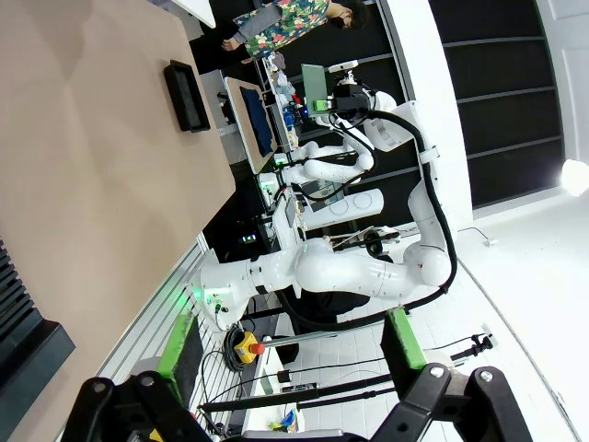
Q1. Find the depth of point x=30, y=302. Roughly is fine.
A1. 9 inches

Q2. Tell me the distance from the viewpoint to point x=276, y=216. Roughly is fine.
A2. 84 inches

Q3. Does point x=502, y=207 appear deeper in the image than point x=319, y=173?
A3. yes

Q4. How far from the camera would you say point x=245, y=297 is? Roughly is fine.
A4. 38 inches

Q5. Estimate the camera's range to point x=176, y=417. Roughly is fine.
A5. 3 inches

